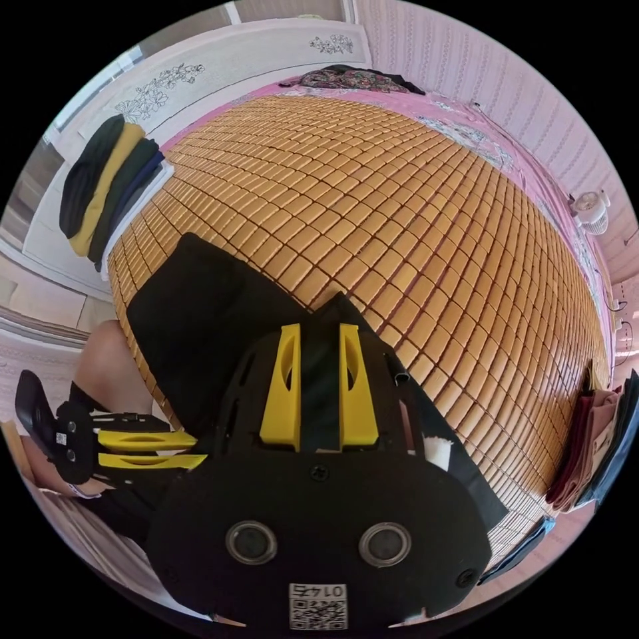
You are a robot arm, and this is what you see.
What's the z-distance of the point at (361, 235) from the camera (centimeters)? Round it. approx. 20 centimeters
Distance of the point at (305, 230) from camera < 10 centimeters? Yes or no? no
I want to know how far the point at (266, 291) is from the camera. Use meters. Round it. approx. 0.18 meters
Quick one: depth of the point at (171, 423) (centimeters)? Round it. approx. 17 centimeters
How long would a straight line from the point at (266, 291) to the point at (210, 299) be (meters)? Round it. approx. 0.07 meters
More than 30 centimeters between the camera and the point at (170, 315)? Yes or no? no
